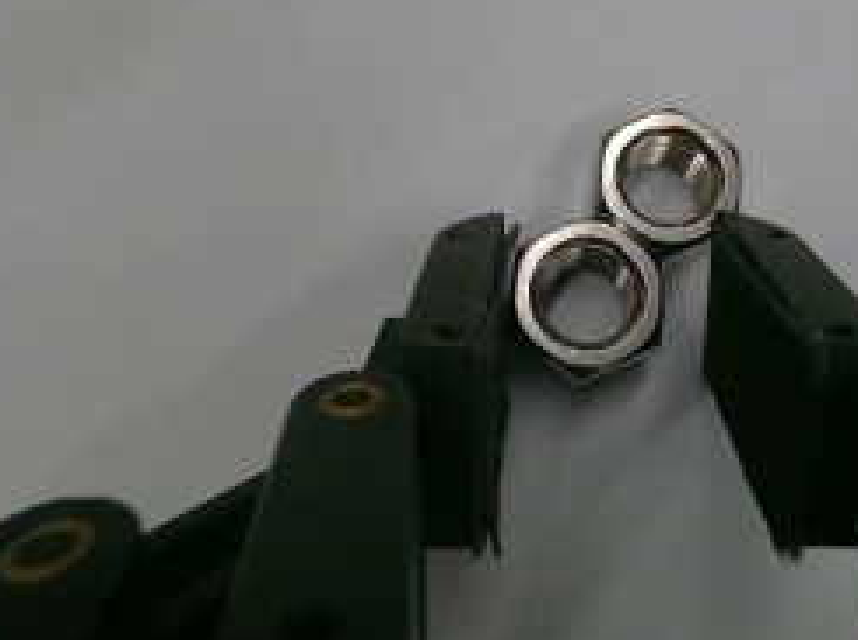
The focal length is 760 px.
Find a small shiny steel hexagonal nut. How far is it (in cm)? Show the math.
Location: (586, 246)
Edge pixels: (551, 231), (625, 362)
Span in the image = √((625 - 551)² + (362 - 231)²) = 150 px
True span ≈ 2.1 cm
Distance = focal length · true span / span in the image = 760 · 2.1 / 150 = 10.6 cm
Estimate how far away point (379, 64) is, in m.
0.126
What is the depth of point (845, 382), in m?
0.068
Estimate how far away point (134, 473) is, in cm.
10.5
